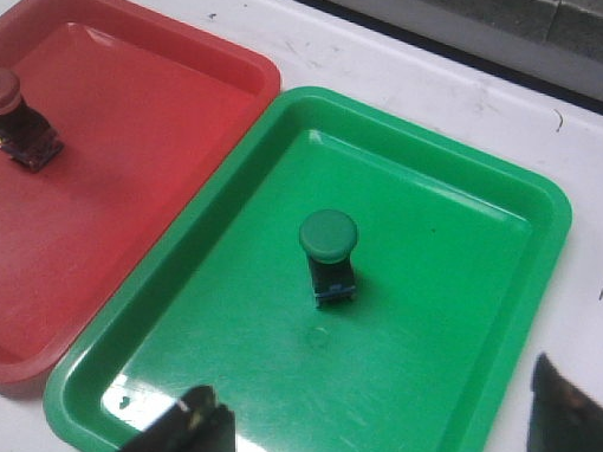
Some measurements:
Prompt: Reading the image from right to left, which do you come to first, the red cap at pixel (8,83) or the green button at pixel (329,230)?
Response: the green button

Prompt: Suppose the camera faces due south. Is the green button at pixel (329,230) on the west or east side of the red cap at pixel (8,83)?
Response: west

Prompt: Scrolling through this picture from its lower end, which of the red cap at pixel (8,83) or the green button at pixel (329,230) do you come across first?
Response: the green button

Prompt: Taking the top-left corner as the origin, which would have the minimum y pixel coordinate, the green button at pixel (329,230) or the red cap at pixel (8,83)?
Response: the red cap

